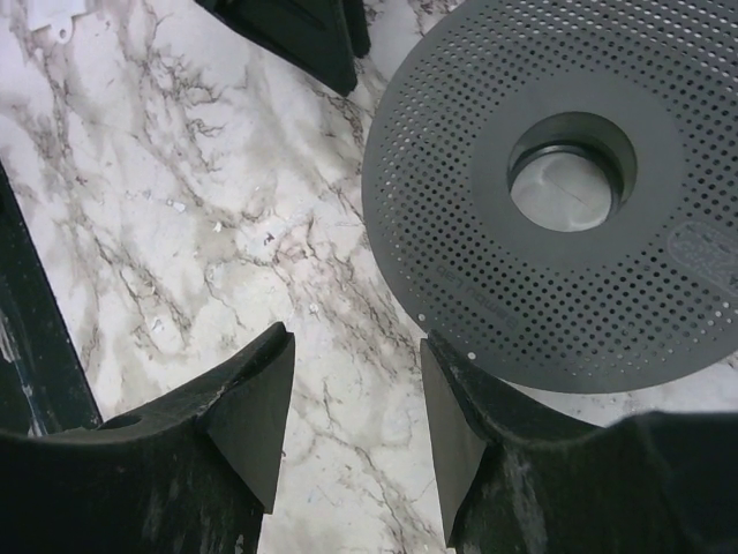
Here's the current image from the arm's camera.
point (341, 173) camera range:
31.3 cm
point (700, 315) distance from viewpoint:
18.7 cm
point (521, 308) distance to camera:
20.7 cm
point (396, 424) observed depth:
29.3 cm
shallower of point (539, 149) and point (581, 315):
point (581, 315)
